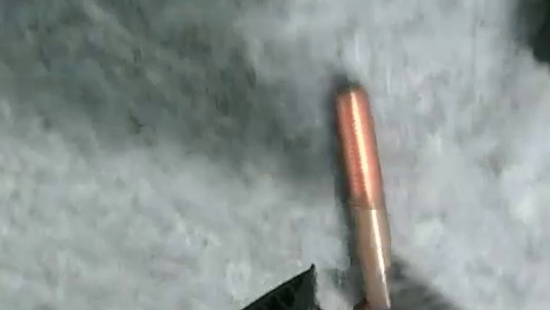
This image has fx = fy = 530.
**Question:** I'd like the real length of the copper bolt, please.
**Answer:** 65 millimetres

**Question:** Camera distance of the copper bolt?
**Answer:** 134 millimetres

